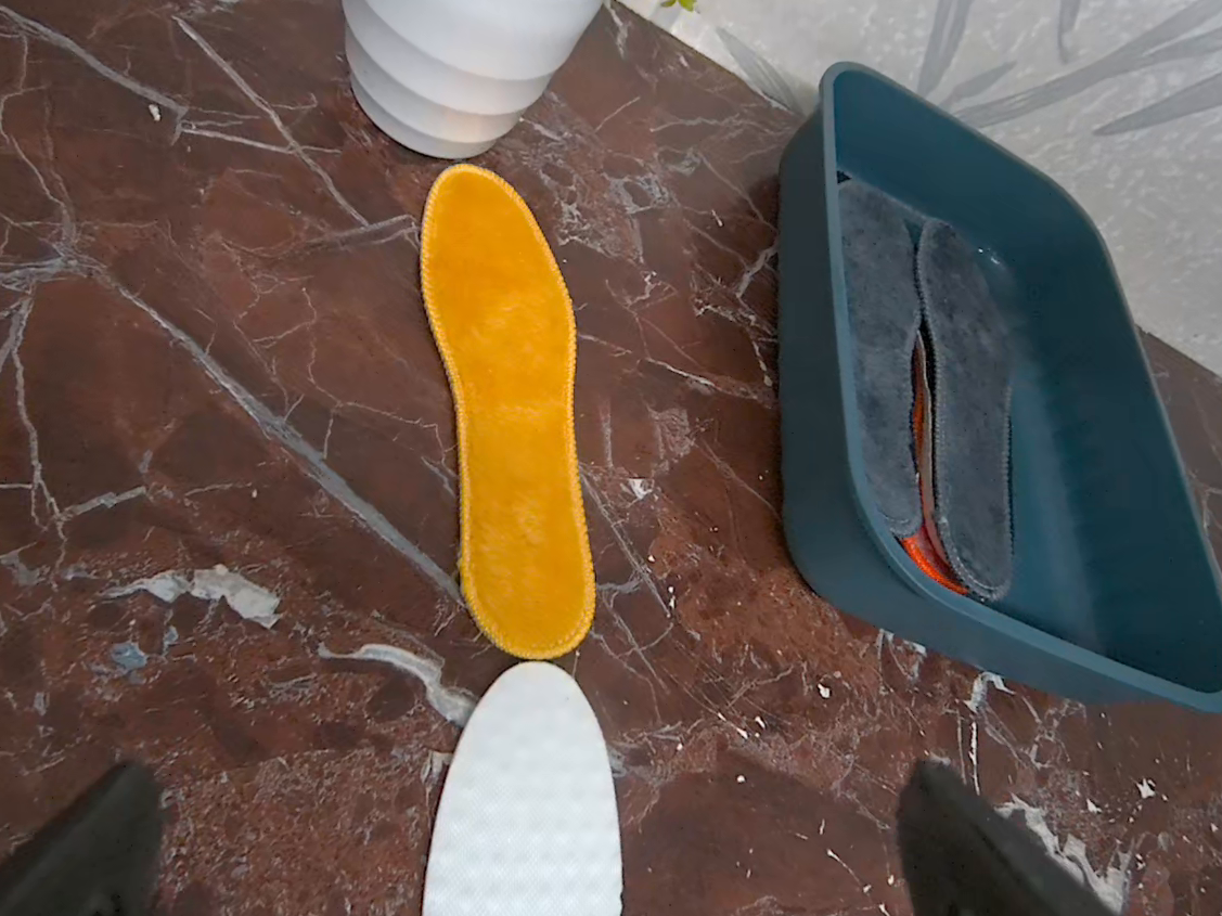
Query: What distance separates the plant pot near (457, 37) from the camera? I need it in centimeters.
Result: 31.5 cm
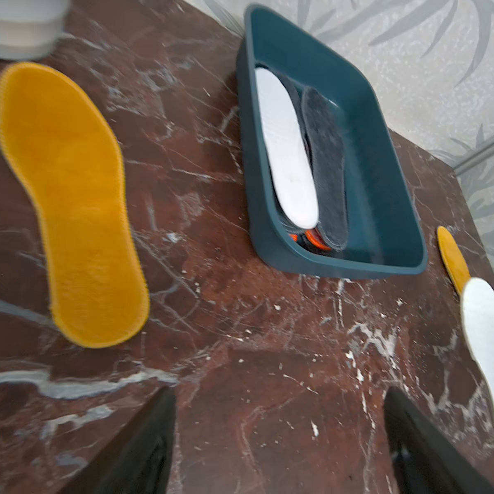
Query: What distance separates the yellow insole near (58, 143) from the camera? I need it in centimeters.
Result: 22.9 cm
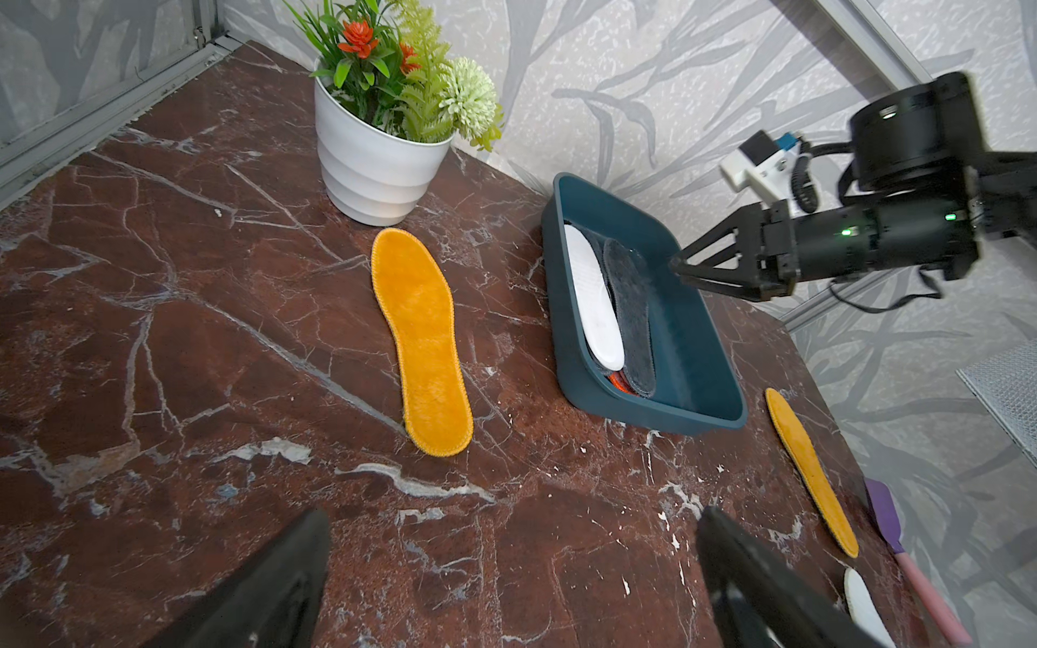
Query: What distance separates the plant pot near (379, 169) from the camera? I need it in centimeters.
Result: 33.1 cm
